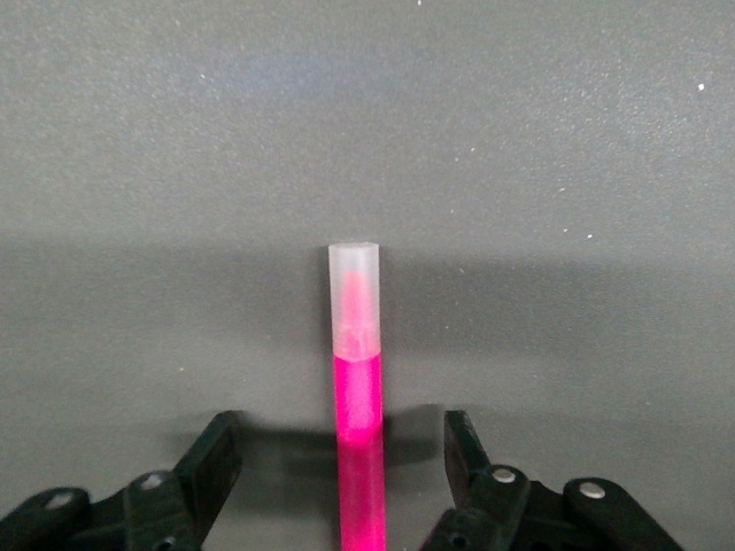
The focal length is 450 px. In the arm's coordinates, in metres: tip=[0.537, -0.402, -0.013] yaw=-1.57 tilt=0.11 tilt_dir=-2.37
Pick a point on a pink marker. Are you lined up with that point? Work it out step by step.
Pink marker: at (353, 261)
Going straight down, the gripper lands at: (343, 448)
Error right in the image: about 0.005 m
Error up in the image: about 0.071 m
Image right, in the arm's axes = (cos(yaw), sin(yaw)) = (cos(-1.57), sin(-1.57)) = (0.001, -1.000)
Image up, in the arm's axes = (-sin(yaw), cos(yaw)) = (1.000, 0.001)
Move = error right * image right + error up * image up = 0.005 * (0.001, -1.000) + 0.071 * (1.000, 0.001) = (0.071, -0.005) m
New position = tip + move = (0.537, -0.402) + (0.071, -0.005) = (0.608, -0.407) m
Length of the move = sqrt(0.071^2 + (-0.005)^2) = 0.071 m
Lined up (within 0.02 m)? 0.071 >= 0.02, so no
